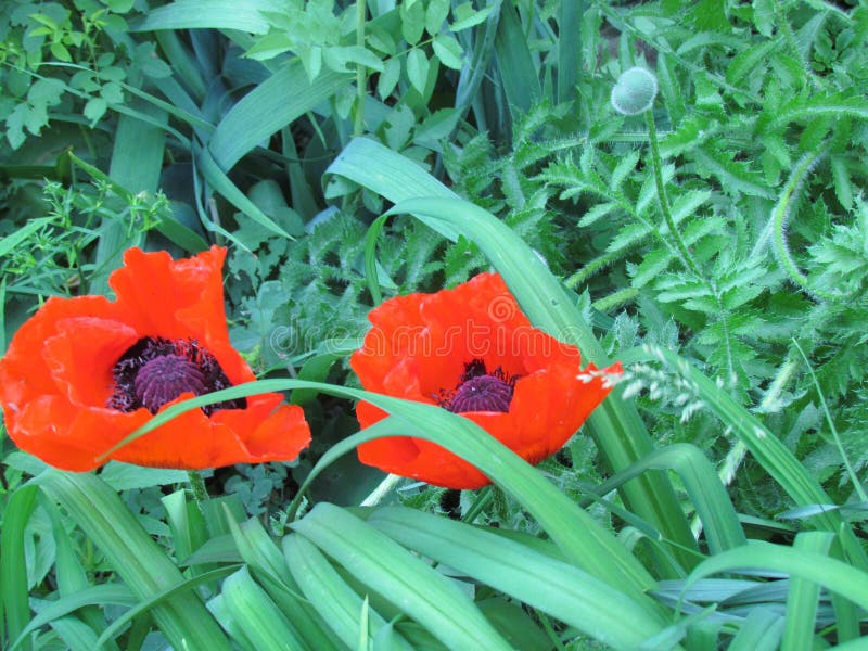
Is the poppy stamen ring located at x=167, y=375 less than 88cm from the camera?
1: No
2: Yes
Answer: 2
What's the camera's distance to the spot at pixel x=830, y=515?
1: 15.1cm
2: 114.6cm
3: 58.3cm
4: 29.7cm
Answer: 3
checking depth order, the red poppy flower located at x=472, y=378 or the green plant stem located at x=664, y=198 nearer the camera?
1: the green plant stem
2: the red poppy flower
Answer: 2
